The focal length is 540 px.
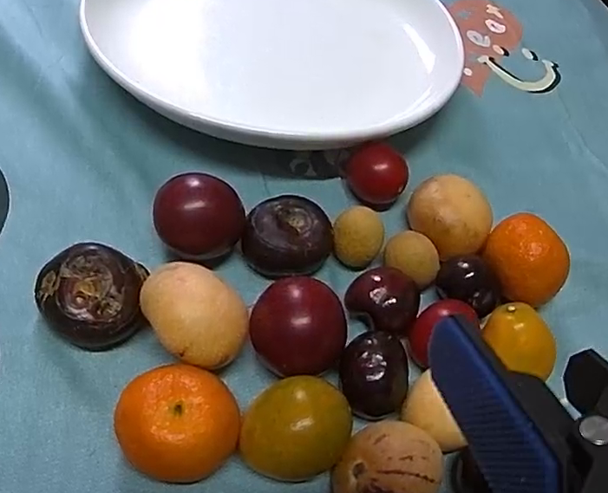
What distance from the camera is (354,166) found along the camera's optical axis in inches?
10.82

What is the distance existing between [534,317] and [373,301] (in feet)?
0.244

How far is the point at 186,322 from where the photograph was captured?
0.634ft

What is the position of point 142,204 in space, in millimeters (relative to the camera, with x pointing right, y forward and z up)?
(-79, 254, 20)

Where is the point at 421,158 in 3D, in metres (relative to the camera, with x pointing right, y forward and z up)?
(0.072, 0.314, 0.051)

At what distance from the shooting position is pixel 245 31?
343 mm

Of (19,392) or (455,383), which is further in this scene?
(19,392)

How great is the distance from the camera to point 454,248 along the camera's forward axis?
0.255 metres

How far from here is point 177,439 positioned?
0.559 feet

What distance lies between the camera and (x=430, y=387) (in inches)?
7.94

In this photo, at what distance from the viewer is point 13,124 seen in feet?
0.873

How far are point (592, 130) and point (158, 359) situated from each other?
1.128 feet

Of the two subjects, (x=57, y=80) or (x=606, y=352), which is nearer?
(x=606, y=352)

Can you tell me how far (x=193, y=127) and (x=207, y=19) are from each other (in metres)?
0.127

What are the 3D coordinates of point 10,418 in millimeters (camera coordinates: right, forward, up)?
(-112, 182, -74)

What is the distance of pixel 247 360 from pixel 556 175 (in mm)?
237

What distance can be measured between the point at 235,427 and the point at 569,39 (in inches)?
17.26

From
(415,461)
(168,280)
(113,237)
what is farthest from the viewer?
(113,237)

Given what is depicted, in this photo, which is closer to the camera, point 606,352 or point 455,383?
point 455,383

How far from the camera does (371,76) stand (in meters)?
0.340

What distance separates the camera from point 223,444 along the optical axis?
0.179 metres

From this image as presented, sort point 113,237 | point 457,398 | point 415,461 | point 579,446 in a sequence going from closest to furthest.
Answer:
point 579,446, point 457,398, point 415,461, point 113,237

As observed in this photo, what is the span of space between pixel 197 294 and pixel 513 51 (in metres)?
0.345
